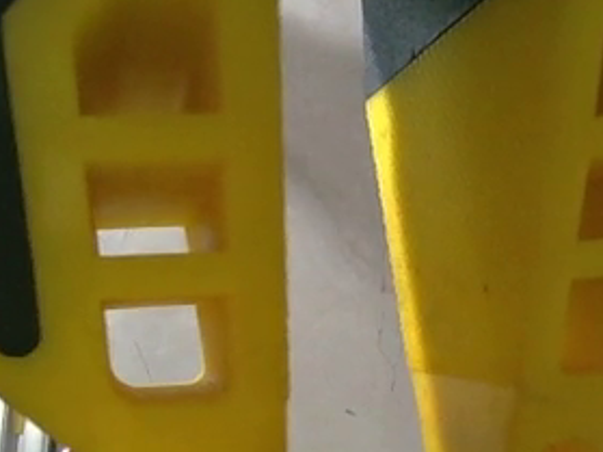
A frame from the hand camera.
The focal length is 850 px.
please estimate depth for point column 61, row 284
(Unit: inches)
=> 2.6in
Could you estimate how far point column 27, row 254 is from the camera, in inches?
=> 2.6in
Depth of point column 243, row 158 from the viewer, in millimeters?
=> 67mm
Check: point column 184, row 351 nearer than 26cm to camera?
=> No
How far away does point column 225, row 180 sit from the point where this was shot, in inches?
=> 2.6in
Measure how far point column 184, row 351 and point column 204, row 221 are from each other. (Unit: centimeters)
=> 33.5cm
